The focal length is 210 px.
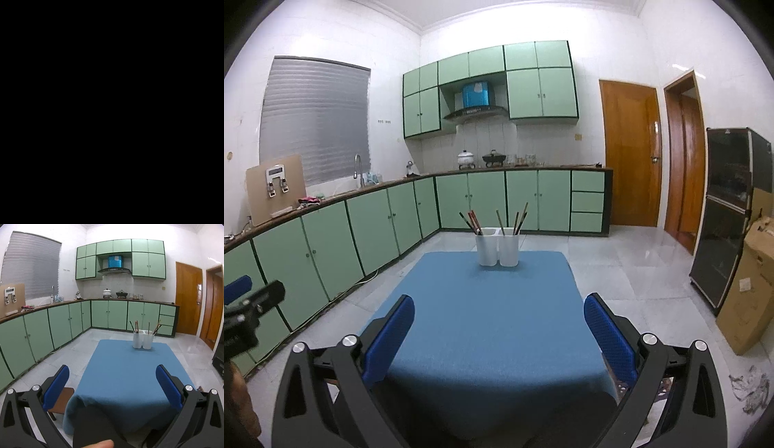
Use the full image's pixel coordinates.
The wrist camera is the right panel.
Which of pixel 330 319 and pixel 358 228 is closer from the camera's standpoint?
pixel 330 319

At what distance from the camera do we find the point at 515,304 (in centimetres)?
54.3

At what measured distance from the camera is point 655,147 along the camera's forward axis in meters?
2.099

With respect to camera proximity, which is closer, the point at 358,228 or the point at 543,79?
the point at 358,228

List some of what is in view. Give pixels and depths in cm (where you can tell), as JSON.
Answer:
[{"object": "holders", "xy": [498, 251], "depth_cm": 74.3}, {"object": "chopsticks", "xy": [473, 222]}]

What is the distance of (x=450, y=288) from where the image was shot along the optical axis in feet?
2.076

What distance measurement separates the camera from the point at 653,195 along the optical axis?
7.675 feet

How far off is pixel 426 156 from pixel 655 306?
3.425 meters

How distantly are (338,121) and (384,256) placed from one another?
1576mm

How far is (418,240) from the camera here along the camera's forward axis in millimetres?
2295

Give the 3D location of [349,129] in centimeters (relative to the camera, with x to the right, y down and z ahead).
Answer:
(-166.3, -116.2, 167.9)

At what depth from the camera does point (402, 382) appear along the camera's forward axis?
0.337 m

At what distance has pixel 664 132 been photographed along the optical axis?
193.6cm

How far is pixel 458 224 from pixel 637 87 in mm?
3130

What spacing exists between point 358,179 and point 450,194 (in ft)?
3.836

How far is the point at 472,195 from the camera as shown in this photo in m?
2.503

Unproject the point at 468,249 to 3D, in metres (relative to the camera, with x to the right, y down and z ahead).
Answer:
(-0.317, 0.156, 2.174)

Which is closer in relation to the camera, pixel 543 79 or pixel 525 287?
pixel 525 287
